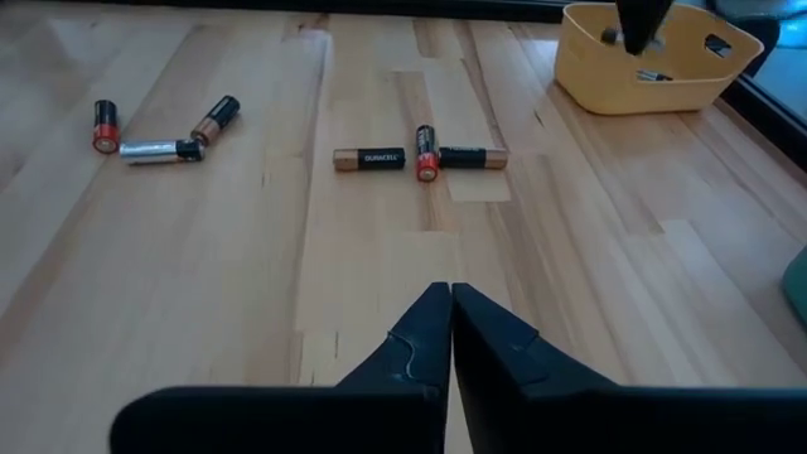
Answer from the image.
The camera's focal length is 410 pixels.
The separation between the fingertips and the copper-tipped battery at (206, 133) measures 25cm.
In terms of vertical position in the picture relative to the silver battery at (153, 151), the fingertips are further down.
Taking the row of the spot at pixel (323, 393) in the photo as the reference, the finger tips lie above it.
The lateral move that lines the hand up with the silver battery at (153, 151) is 18cm to the left.
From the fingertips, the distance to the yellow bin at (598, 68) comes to 31cm.
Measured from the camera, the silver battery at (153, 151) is 27cm away.
